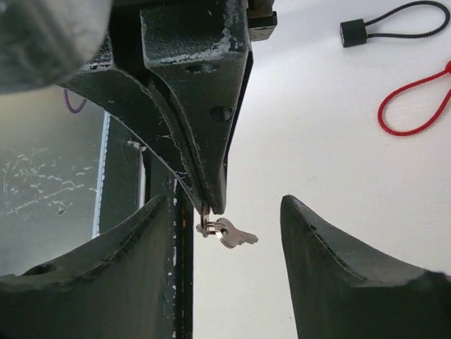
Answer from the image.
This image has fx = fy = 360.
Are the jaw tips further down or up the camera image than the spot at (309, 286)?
In the camera image, the jaw tips appear further up.
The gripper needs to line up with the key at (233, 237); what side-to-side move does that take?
About 0.5 cm to the right.
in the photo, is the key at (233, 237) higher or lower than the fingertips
The key at (233, 237) is lower in the photo.
